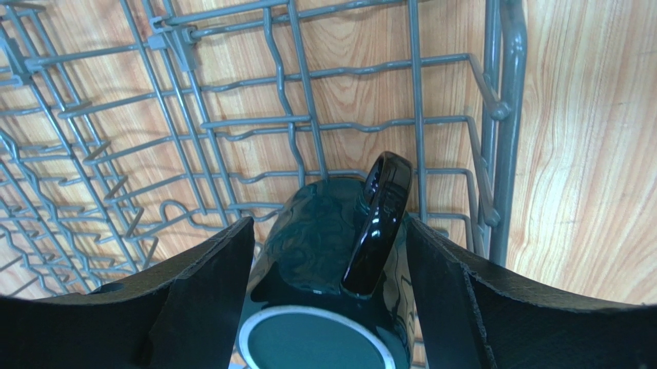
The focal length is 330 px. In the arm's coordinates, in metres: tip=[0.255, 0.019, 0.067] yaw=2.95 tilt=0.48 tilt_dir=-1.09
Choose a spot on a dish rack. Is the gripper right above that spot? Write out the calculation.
Dish rack: at (67, 270)
Going straight down, the gripper lands at: (336, 221)
Offset right in the image ≈ -0.312 m
Offset up in the image ≈ -0.161 m
Image right, in the arm's axes = (cos(yaw), sin(yaw)) = (cos(2.95), sin(2.95)) = (-0.982, 0.190)
Image up, in the arm's axes = (-sin(yaw), cos(yaw)) = (-0.190, -0.982)
Move = offset right * image right + offset up * image up = -0.312 * (-0.982, 0.190) + (-0.161) * (-0.190, -0.982) = (0.337, 0.099) m
Goal = tip + move = (0.255, 0.019) + (0.337, 0.099) = (0.592, 0.118) m
Distance to move = sqrt(0.337^2 + 0.099^2) = 0.351 m
Lined up (within 0.02 m)? 0.351 >= 0.02, so no
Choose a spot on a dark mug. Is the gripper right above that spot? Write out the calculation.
Dark mug: at (327, 319)
Going straight down, the gripper lands at: (336, 221)
Offset right in the image ≈ 0.010 m (as if seen from straight overhead; perspective puts the point's pixel left of the landing spot)
Offset up in the image ≈ -0.018 m
Image right, in the arm's axes = (cos(yaw), sin(yaw)) = (cos(2.95), sin(2.95)) = (-0.982, 0.190)
Image up, in the arm's axes = (-sin(yaw), cos(yaw)) = (-0.190, -0.982)
Move = offset right * image right + offset up * image up = 0.010 * (-0.982, 0.190) + (-0.018) * (-0.190, -0.982) = (-0.006, 0.020) m
Goal = tip + move = (0.255, 0.019) + (-0.006, 0.020) = (0.249, 0.039) m
Distance to move = sqrt((-0.006)^2 + 0.020^2) = 0.021 m
Lined up (within 0.02 m)? 0.021 >= 0.02, so no
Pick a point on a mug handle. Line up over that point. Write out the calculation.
Mug handle: at (386, 191)
Going straight down, the gripper lands at: (336, 221)
Offset right in the image ≈ 0.021 m
Offset up in the image ≈ 0.020 m
Image right, in the arm's axes = (cos(yaw), sin(yaw)) = (cos(2.95), sin(2.95)) = (-0.982, 0.190)
Image up, in the arm's axes = (-sin(yaw), cos(yaw)) = (-0.190, -0.982)
Move = offset right * image right + offset up * image up = 0.021 * (-0.982, 0.190) + 0.020 * (-0.190, -0.982) = (-0.024, -0.016) m
Goal = tip + move = (0.255, 0.019) + (-0.024, -0.016) = (0.231, 0.003) m
Distance to move = sqrt((-0.024)^2 + (-0.016)^2) = 0.029 m
Lined up before the move (within 0.02 m)? 0.029 >= 0.02, so no
